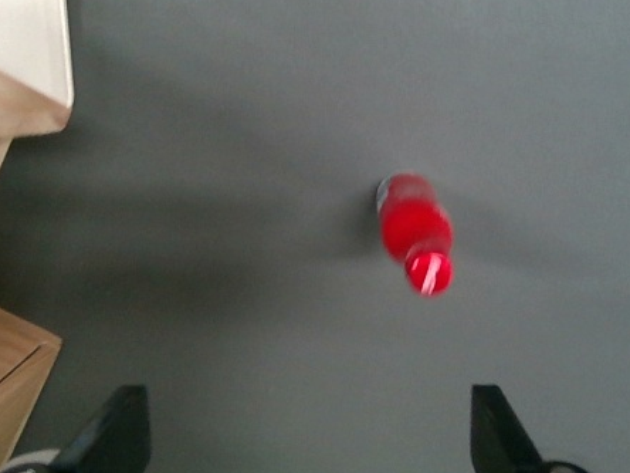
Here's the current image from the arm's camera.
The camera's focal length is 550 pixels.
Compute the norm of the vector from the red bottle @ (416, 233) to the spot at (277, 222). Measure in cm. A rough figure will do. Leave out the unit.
19
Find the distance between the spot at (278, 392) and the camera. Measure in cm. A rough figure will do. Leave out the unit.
58
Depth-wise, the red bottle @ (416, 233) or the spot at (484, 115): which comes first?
red bottle @ (416, 233)
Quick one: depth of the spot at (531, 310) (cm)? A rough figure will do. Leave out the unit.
54
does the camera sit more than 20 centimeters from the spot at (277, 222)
Yep.
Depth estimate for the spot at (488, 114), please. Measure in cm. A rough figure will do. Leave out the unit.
48
